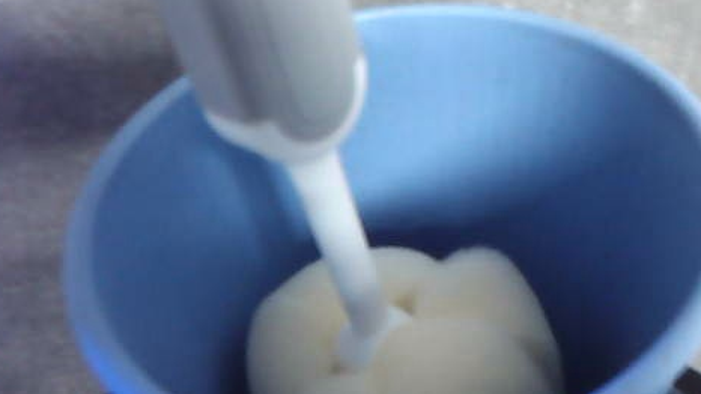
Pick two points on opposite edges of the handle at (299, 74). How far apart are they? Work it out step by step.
Actual size ≈ 2.0 cm
Endpoints: (204, 115), (359, 49)
Apparent size = √((359 − 204)² + (115 − 49)²) = 168 px
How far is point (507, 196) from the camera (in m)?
0.12
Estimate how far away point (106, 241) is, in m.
0.08
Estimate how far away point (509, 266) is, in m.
0.12
